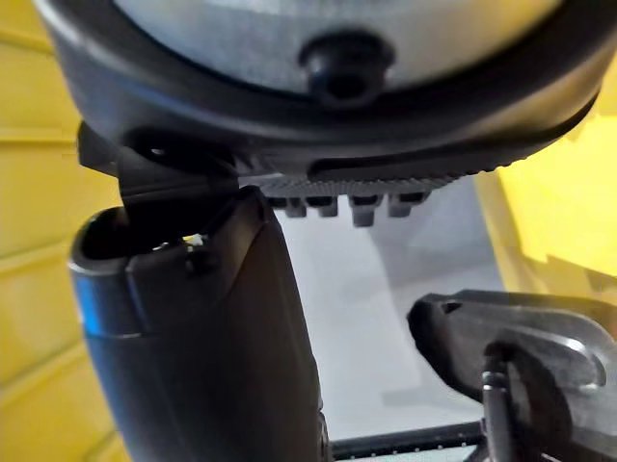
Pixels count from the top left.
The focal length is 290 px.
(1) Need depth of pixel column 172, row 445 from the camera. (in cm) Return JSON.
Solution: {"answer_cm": 6.1}
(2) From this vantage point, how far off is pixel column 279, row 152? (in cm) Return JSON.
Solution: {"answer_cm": 6.3}
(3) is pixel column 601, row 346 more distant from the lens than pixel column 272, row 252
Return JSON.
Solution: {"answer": true}
